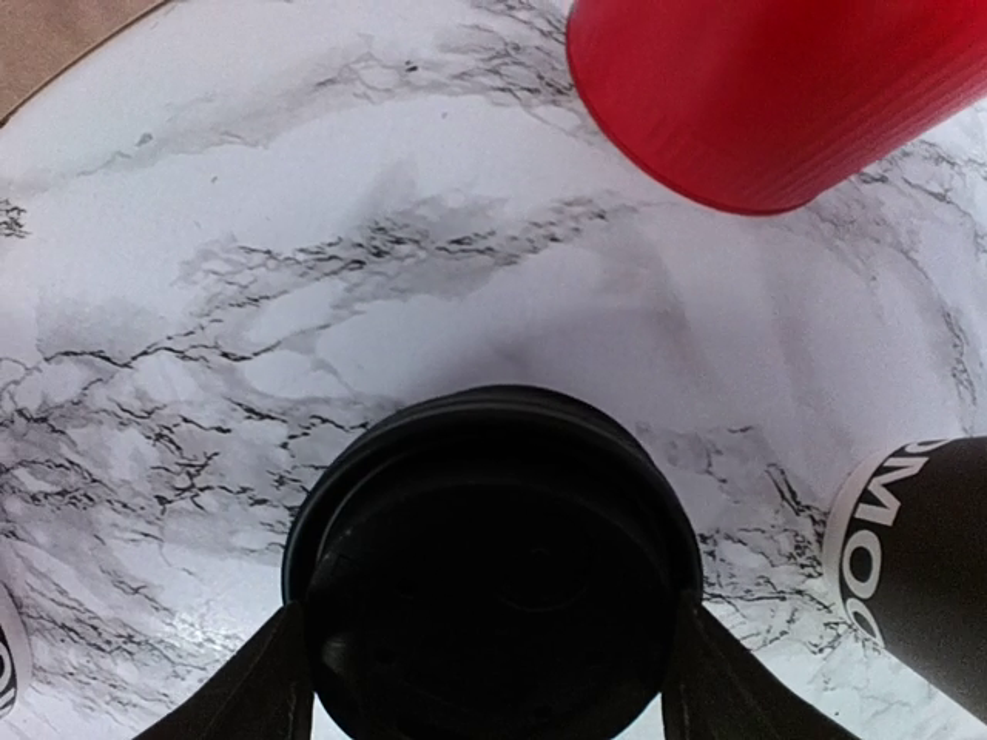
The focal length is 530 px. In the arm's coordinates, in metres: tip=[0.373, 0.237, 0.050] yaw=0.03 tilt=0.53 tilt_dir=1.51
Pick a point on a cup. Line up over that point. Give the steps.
Cup: pixel (751, 104)
Going straight down, the gripper lands at: (486, 635)
Gap right in the image ~ 0.058 m
Gap up in the image ~ 0.107 m
Image right, in the arm's axes = (cos(yaw), sin(yaw)) = (cos(0.03), sin(0.03)) = (1.000, 0.030)
Image up, in the arm's axes = (-sin(yaw), cos(yaw)) = (-0.030, 1.000)
Move = gap right * image right + gap up * image up = 0.058 * (1.000, 0.030) + 0.107 * (-0.030, 1.000) = (0.055, 0.109) m
New position = tip + move = (0.373, 0.237) + (0.055, 0.109) = (0.428, 0.346) m
Length of the move = sqrt(0.055**2 + 0.109**2) = 0.122 m
Lined up to begin with (within 0.02 m)? 0.122 >= 0.02, so no
